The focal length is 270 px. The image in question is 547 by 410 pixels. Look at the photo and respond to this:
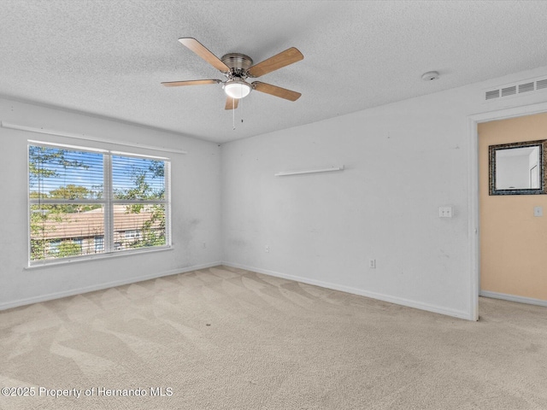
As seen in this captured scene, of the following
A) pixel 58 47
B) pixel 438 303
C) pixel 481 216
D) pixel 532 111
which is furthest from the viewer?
pixel 481 216

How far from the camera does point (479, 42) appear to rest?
2.19m

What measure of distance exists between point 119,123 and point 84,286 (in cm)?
248

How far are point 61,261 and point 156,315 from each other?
1.78 metres

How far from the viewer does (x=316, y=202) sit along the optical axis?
4.24 m

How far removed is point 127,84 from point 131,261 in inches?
109

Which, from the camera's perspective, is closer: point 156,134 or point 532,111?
point 532,111

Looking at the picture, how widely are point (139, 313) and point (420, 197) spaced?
11.7 feet

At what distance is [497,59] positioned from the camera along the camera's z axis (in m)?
2.44

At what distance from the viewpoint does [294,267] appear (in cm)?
453

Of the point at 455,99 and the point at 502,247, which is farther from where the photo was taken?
the point at 502,247

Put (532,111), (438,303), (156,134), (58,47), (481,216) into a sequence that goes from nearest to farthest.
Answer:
1. (58,47)
2. (532,111)
3. (438,303)
4. (481,216)
5. (156,134)

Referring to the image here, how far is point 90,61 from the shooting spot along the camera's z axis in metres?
2.45

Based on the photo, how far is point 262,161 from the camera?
501 centimetres

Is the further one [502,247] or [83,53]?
[502,247]

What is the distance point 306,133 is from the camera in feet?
14.4

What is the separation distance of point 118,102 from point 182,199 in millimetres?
2055

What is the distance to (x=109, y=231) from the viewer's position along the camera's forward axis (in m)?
4.25

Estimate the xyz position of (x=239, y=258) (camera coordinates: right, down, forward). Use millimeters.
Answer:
(-665, 1051, 5406)

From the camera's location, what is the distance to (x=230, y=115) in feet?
12.9

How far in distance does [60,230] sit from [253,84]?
339cm

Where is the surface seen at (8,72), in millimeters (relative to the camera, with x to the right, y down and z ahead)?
(-2517, -1265, 2613)

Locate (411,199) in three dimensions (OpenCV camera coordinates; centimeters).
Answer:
(169, -7, 336)
